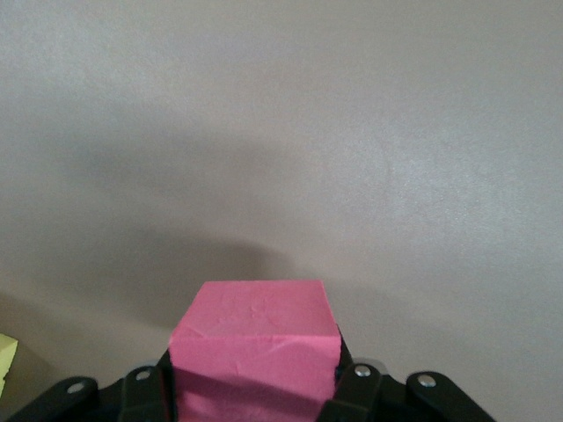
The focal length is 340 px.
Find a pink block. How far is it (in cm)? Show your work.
Location: (255, 347)
Edge pixels: (170, 351), (339, 351)
Size in the image = 339 − 170 = 169 px
True size ≈ 5.6 cm
Distance from the camera = focal length × true size ÷ size in the image = 340 × 5.6 ÷ 169 = 11.3 cm
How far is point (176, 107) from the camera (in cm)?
21.2
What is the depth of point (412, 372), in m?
0.236
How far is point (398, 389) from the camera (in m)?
0.110
